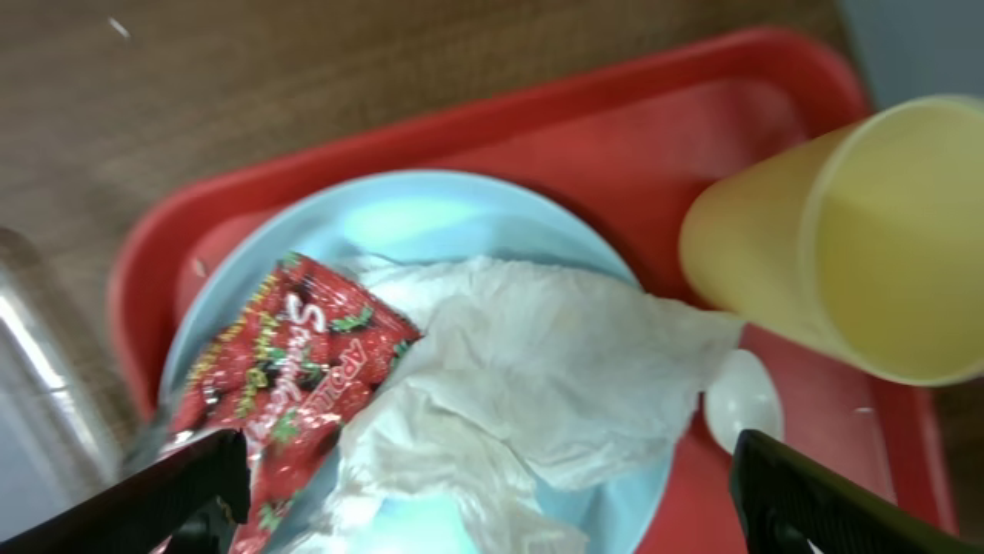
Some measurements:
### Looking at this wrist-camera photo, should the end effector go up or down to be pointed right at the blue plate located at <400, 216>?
Up.

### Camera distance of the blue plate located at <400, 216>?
About 18.8 cm.

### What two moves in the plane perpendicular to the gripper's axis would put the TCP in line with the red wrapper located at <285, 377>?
Left by 7.2 cm / down by 3.5 cm.

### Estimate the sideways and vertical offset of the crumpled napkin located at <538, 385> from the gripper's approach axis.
Right by 1.7 cm / down by 4.4 cm.

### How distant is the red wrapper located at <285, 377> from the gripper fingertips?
About 10.7 cm.

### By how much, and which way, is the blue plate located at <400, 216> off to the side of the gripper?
Left by 3.5 cm.

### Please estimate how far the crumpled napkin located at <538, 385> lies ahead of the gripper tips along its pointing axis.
About 7.7 cm.

